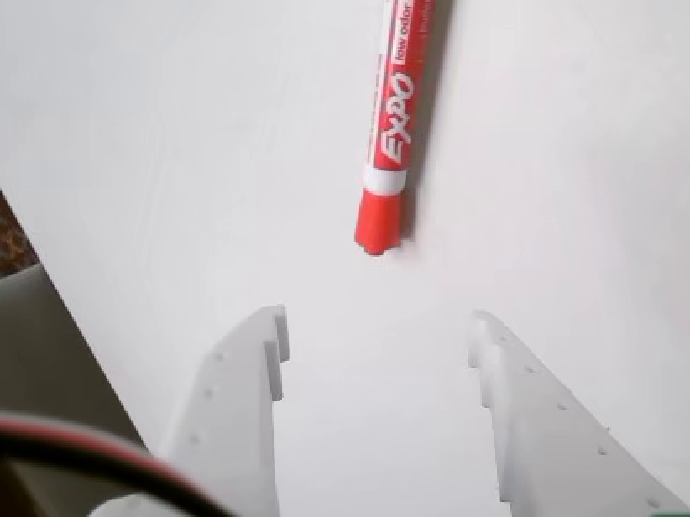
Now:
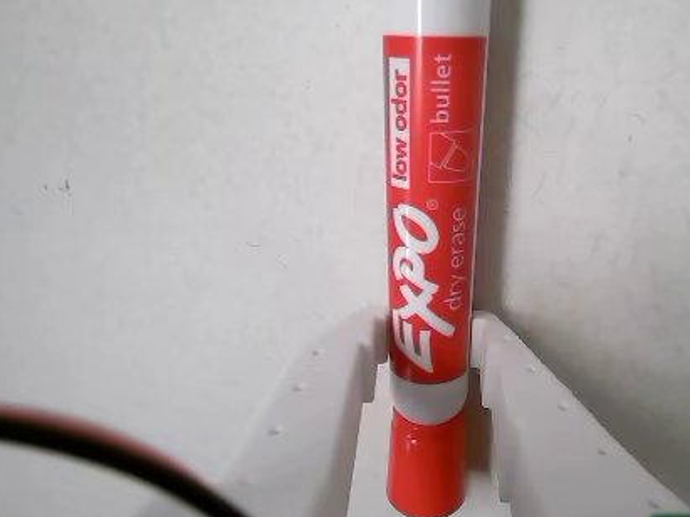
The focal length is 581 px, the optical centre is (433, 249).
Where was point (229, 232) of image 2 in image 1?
[346, 119]
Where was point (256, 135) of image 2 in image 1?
[353, 60]
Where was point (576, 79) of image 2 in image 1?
out of view
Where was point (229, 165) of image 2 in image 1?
[342, 80]
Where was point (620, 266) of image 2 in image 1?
[545, 88]
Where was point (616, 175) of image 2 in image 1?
[533, 37]
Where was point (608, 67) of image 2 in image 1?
out of view
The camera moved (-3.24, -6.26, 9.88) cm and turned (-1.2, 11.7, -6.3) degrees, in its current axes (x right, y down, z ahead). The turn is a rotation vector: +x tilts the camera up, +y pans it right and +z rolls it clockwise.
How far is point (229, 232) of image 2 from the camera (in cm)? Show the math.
Match in image 1: (346, 119)
Lens distortion: small
Corrected for the turn = (346, 119) rotated by (1.2, -11.7, 6.3) degrees = (235, 83)
Parallax in y = 83 - 232 = -149 px
Pixels from centre = 83 - 249 = -166 px
Depth = (focal length * move down - pixels from centre * move ahead) / parallax = (581 * (-6.26) - (-166) * 9.88) / (-149) = (-3637.06 - (-1640.08)) / (-149) = -1996.98 / (-149) = 13.4 cm
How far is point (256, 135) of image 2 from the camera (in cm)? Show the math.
Match in image 1: (353, 60)
Lens distortion: small
Corrected for the turn = (353, 60) rotated by (1.2, -11.7, 6.3) degrees = (250, 22)
Parallax in y = 22 - 135 = -113 px
Pixels from centre = 22 - 249 = -227 px
Depth = (focal length * move down - pixels from centre * move ahead) / parallax = (581 * (-6.26) - (-227) * 9.88) / (-113) = (-3637.06 - (-2242.76)) / (-113) = -1394.3 / (-113) = 12.3 cm
